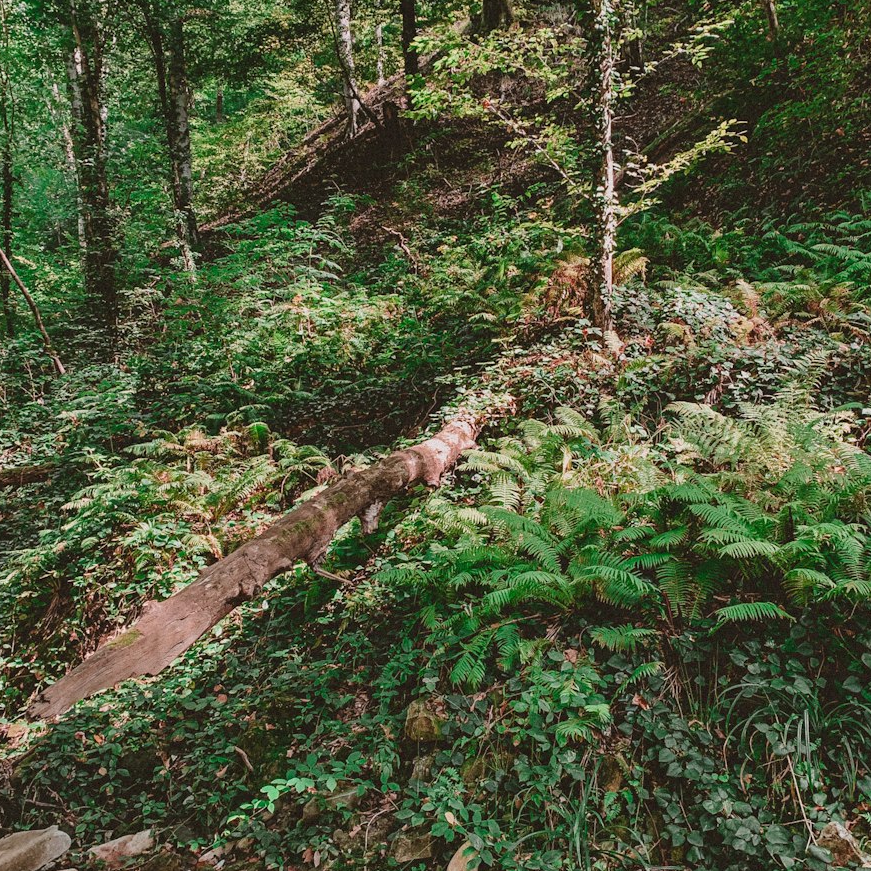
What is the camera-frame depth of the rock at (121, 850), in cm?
395.3
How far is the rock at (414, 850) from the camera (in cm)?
346.5
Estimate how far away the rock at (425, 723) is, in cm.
398.8
